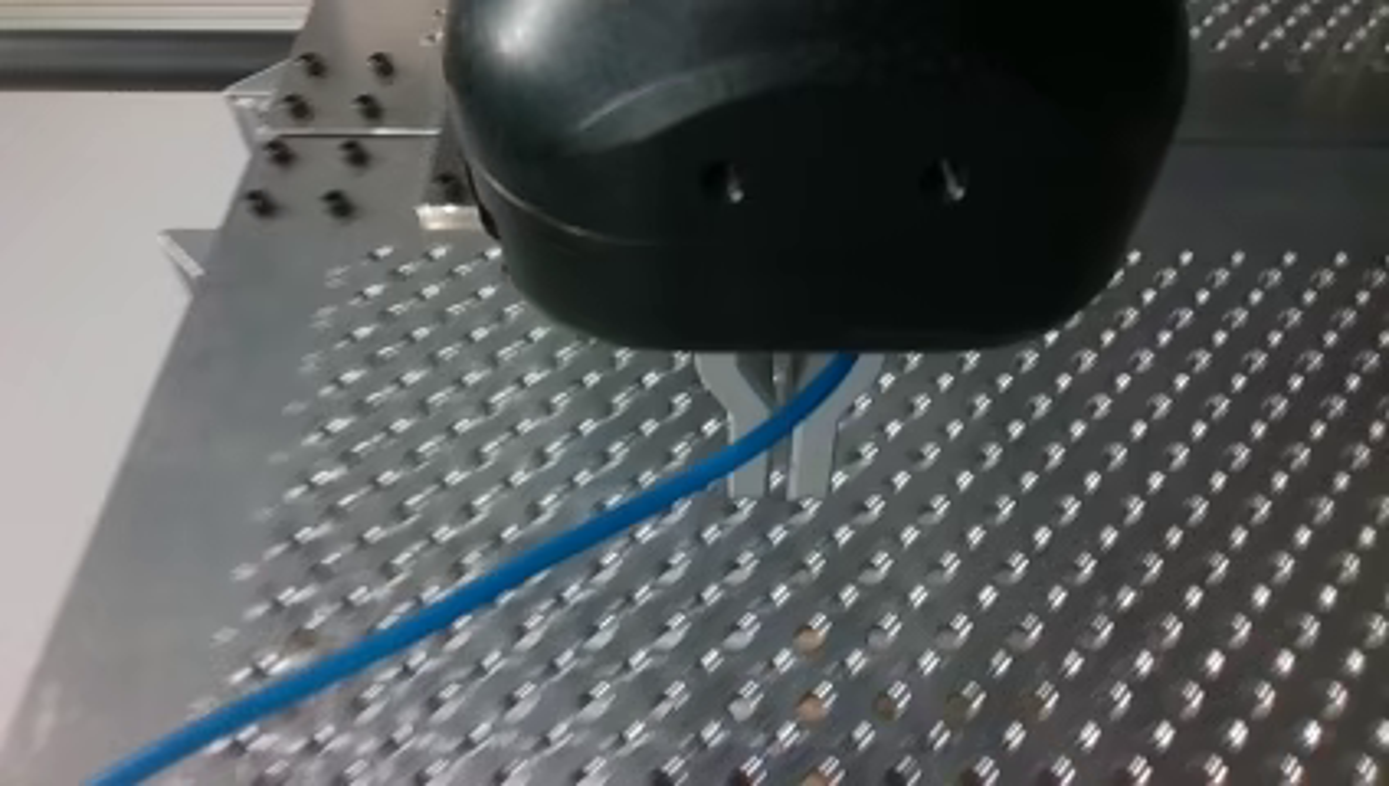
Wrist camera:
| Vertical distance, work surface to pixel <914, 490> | 0.0 centimetres |
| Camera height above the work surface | 26.0 centimetres |
